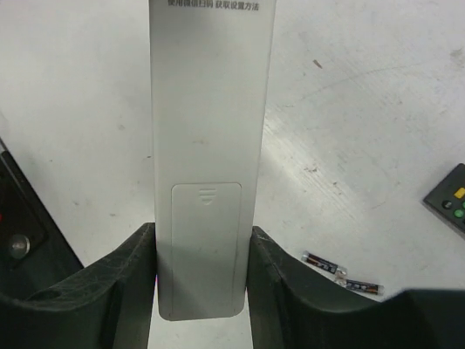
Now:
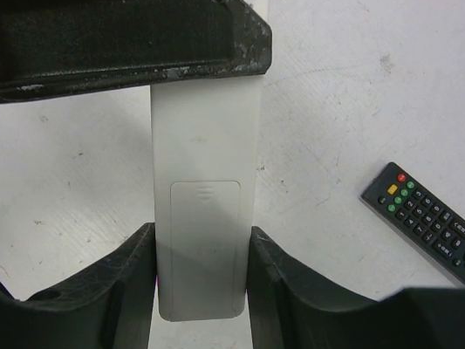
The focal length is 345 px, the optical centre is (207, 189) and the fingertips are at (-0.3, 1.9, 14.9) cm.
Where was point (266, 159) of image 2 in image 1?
[318, 161]
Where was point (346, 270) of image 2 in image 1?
[406, 280]
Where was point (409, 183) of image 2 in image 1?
out of view
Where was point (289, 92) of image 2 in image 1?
[344, 95]
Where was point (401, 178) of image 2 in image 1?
out of view
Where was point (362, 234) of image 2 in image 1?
[425, 241]
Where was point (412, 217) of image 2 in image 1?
out of view
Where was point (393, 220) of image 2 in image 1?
[461, 226]
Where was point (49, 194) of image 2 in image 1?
[122, 191]
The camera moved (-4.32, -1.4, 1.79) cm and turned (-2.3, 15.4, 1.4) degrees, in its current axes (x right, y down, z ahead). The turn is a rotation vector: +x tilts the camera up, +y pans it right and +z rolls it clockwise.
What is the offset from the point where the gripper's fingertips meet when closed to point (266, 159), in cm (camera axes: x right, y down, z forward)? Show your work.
In image 1: (318, 161)
Lens distortion: small
With the camera's turn undone = (318, 161) rotated by (2.3, -15.4, -1.4) degrees = (221, 147)
Disparity in x = 221 - 266 = -45 px
Pixels from centre = 221 - 207 = 14 px
Depth = (focal length × move right - pixels from centre × move ahead) / disparity = (345 × (-4.32) - 14 × 1.79) / (-45) = (-1490.4 - 25.06) / (-45) = -1515.46 / (-45) = 33.7 cm
Right of the camera = (x - centre x) × depth / focal length = (266 - 207) × 33.7 / 345 = 5.8 cm
Down from the camera = (y - centre y) × depth / focal length = (159 - 189) × 33.7 / 345 = -2.9 cm
Offset = (right, down, depth) - fingertips = (5.8, -2.9, 33.7) - (-0.3, 1.9, 14.9) = (6.1, -4.8, 18.8) cm
Is that point where the fingertips would close? no
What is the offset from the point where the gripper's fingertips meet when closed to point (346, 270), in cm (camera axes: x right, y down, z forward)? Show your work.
In image 1: (406, 280)
Lens distortion: small
With the camera's turn undone = (406, 280) rotated by (2.3, -15.4, -1.4) degrees = (297, 253)
Disparity in x = 297 - 346 = -49 px
Pixels from centre = 297 - 207 = 90 px
Depth = (focal length × move right - pixels from centre × move ahead) / disparity = (345 × (-4.32) - 90 × 1.79) / (-49) = (-1490.4 - 161.1) / (-49) = -1651.5 / (-49) = 33.7 cm
Right of the camera ≈ 13.7 cm
Down from the camera ≈ 8.0 cm
Offset = (right, down, depth) - fingertips = (13.7, 8.0, 33.7) - (-0.3, 1.9, 14.9) = (14.0, 6.1, 18.8) cm
Is that point where the fingertips would close? no
